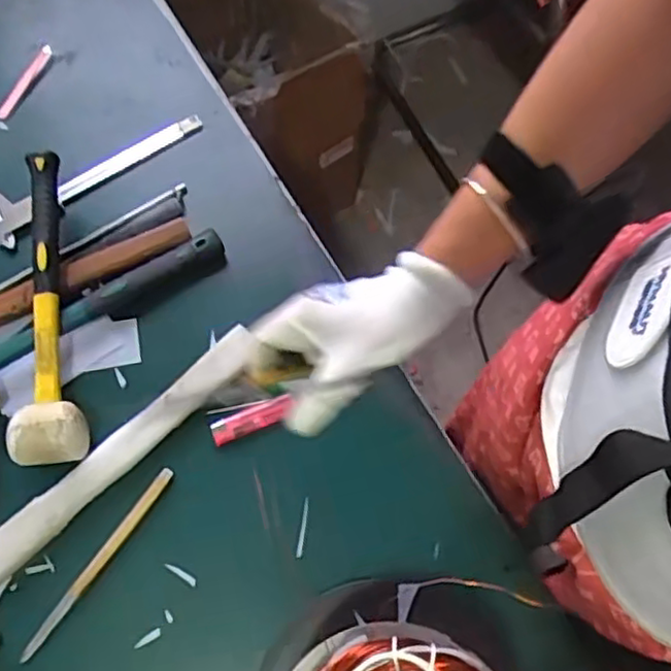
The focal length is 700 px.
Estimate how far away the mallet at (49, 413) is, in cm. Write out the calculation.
Edge pixels: (29, 153), (65, 463)
Real span across the line of sight ≈ 27.3 cm
Span in the image = √((65 - 29)² + (463 - 153)²) = 312 px
Depth = focal length · real span / span in the image = 700 · 27.3 / 312 = 61.2 cm
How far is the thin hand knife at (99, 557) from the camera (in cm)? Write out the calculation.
Edge pixels: (172, 470), (21, 663)
Real span across the line of sight ≈ 19.8 cm
Span in the image = √((172 - 21)² + (663 - 470)²) = 245 px
Depth = focal length · real span / span in the image = 700 · 19.8 / 245 = 56.6 cm
